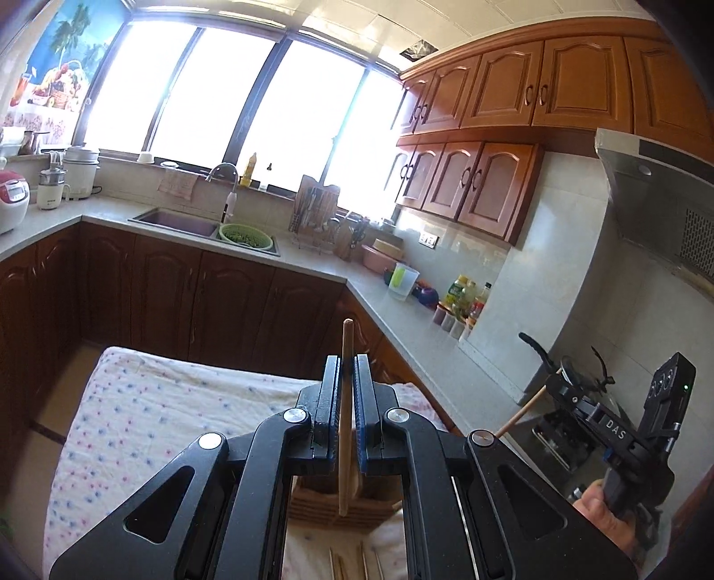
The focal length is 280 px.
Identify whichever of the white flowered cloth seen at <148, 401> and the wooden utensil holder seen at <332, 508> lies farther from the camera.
white flowered cloth
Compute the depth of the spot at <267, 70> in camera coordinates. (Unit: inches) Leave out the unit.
54.9
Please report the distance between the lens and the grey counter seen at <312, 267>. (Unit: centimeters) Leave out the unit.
135.7
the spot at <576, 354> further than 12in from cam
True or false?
true
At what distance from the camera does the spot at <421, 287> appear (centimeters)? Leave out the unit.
153.2
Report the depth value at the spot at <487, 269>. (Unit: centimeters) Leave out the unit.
123.6
